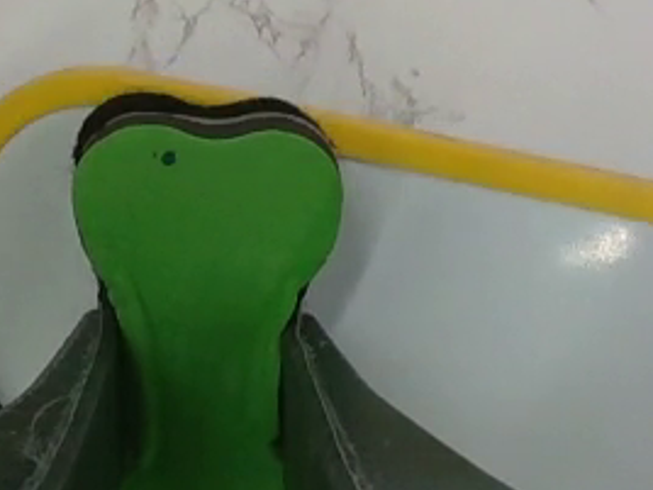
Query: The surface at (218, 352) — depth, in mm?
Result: approx. 136 mm
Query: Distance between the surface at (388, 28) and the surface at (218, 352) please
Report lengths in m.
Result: approx. 0.300 m
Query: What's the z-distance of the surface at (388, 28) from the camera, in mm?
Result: approx. 412 mm
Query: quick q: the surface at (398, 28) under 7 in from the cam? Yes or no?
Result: no
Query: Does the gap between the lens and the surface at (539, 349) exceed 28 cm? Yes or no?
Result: no
